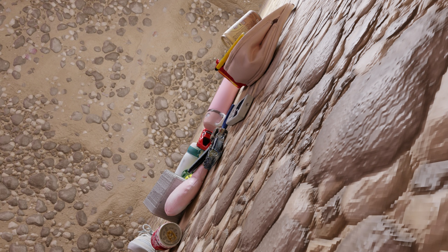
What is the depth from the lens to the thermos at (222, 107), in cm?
107.6
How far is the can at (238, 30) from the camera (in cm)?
89.7
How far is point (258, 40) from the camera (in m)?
0.784
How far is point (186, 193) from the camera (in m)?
0.786
